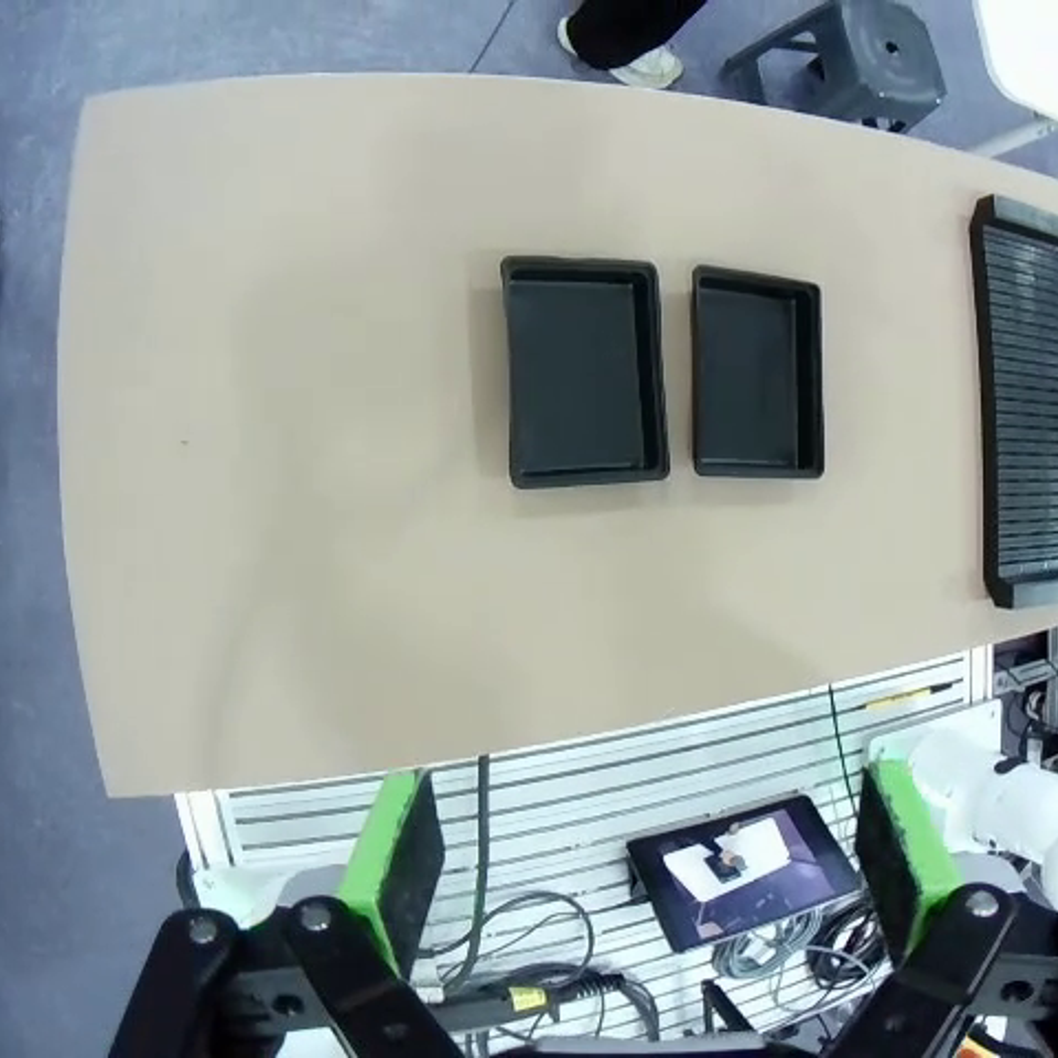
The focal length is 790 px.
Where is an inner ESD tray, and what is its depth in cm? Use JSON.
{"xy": [583, 318], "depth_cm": 67.0}
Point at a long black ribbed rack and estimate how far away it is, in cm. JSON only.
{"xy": [1023, 247], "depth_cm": 85.1}
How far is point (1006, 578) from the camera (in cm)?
85.0
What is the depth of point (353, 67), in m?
1.336
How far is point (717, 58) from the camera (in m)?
1.673
